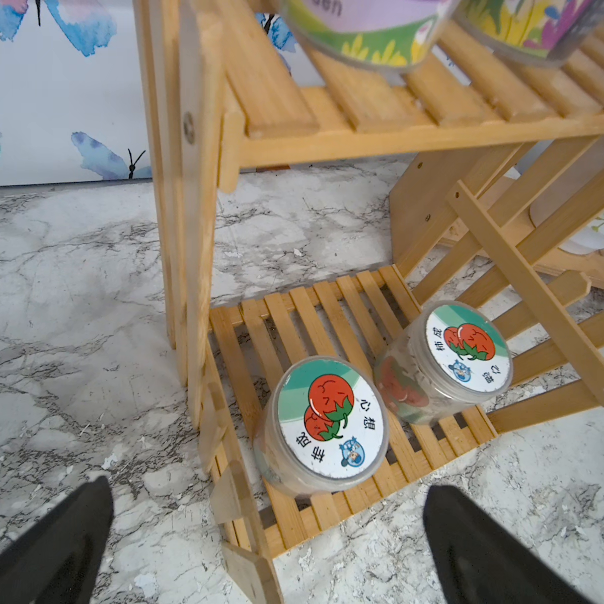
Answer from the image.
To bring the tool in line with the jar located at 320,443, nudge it right.
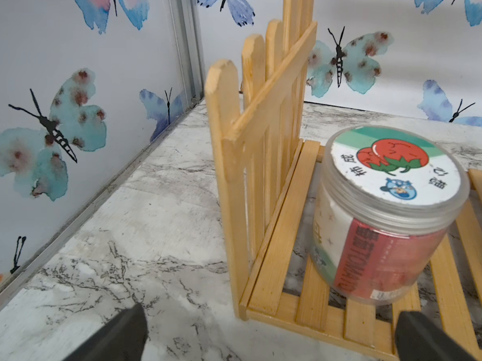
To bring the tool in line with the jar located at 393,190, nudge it right.
